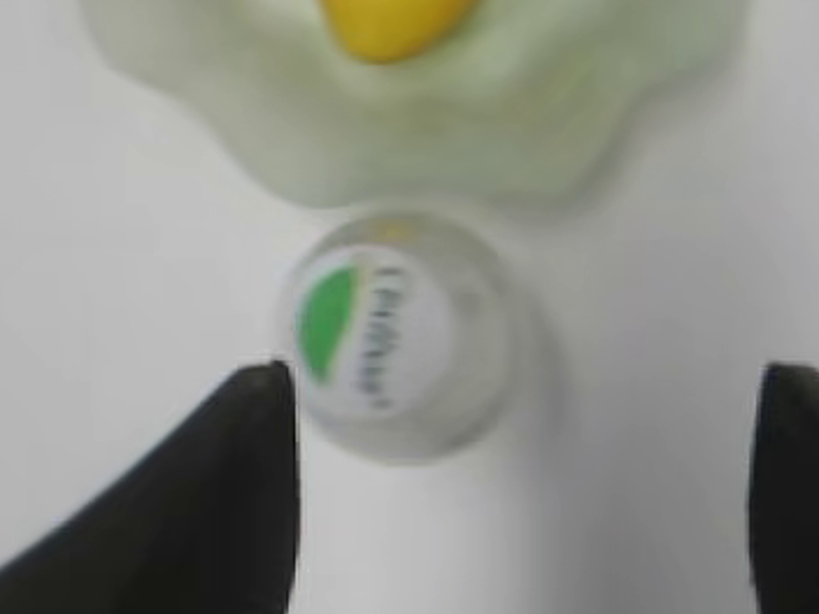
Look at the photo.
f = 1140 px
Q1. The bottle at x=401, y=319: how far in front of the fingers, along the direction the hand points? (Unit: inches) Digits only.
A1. 2.9

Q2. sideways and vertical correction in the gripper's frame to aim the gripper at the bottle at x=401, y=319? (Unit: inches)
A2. 0.8 to the left, then 1.1 down

